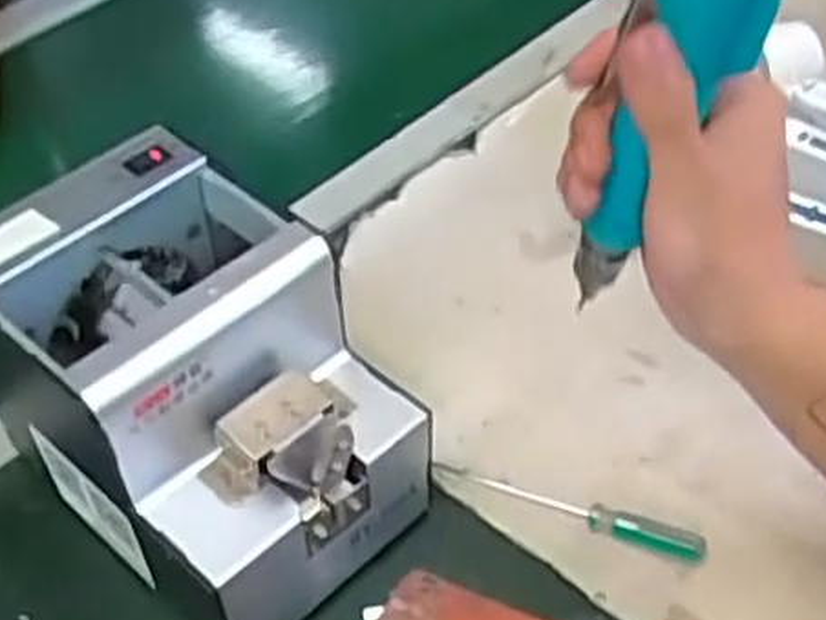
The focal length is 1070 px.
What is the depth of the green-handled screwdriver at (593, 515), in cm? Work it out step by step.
Opposite edges: (433, 464), (707, 555)
Physical span across the line of sight: about 14.3 cm
Apparent span = sqrt((707 - 433)^2 + (555 - 464)^2) = 289 px
Distance from the camera = focal length * physical span / apparent span = 1070 * 14.3 / 289 = 52.9 cm
